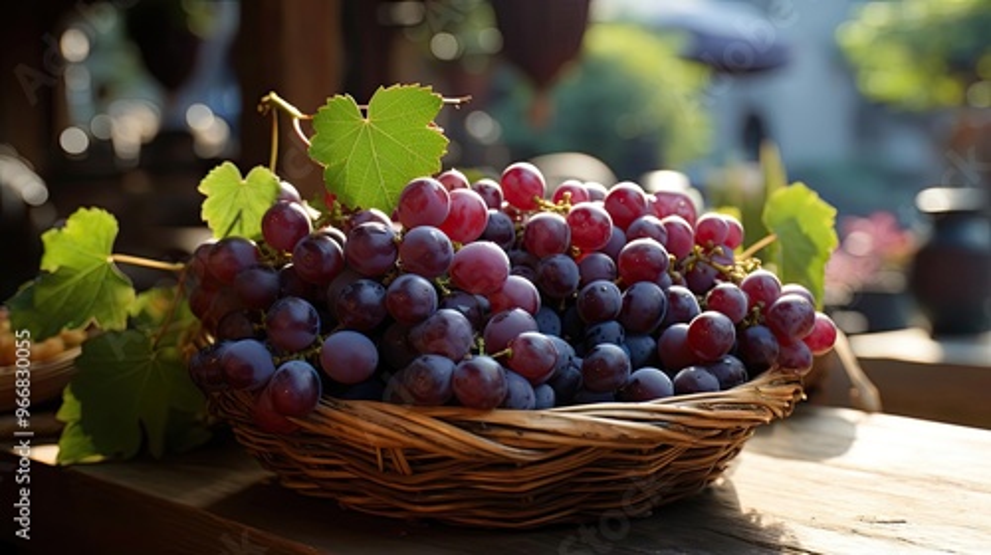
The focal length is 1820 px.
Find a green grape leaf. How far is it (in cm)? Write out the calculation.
Pixel: (129, 399)
Edges: (60, 441), (185, 367)
Span in the image = √((185 − 60)² + (441 − 367)²) = 145 px
True span ≈ 6.6 cm
Depth = focal length × true span / span in the image = 1820 × 6.6 / 145 = 82.8 cm
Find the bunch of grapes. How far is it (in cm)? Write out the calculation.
Pixel: (494, 300)
Edges: (191, 306), (809, 294)
Span in the image = √((809 − 191)² + (306 − 294)²) = 618 px
True span ≈ 25.3 cm
Depth = focal length × true span / span in the image = 1820 × 25.3 / 618 = 74.5 cm
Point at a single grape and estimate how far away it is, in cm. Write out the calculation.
Pixel: (442, 335)
Edges: (411, 335), (472, 335)
Span in the image = 472 − 411 = 61 px
True span ≈ 2.4 cm
Depth = focal length × true span / span in the image = 1820 × 2.4 / 61 = 71.6 cm
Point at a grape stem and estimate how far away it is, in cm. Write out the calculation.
Pixel: (147, 262)
Edges: (111, 256), (185, 266)
Span in the image = √((185 − 111)² + (266 − 256)²) = 75 px
True span ≈ 3.4 cm
Depth = focal length × true span / span in the image = 1820 × 3.4 / 75 = 82.5 cm
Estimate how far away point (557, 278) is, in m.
0.749
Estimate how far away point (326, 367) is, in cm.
71.3
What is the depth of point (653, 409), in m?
0.706
